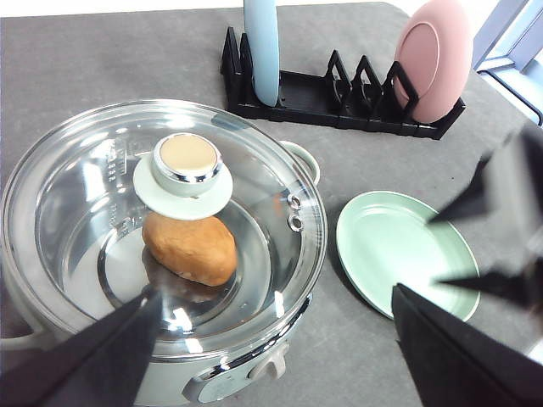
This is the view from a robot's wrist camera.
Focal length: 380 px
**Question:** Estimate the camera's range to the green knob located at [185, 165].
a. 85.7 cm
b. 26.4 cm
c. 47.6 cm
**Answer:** b

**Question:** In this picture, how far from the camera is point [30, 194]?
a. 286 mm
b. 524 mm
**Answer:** a

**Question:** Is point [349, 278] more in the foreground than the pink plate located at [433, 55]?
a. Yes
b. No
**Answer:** a

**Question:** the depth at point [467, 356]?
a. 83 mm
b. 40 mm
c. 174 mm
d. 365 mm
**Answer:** a

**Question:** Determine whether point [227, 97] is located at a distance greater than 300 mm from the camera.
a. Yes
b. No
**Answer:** a

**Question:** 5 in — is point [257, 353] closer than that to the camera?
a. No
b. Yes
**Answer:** a

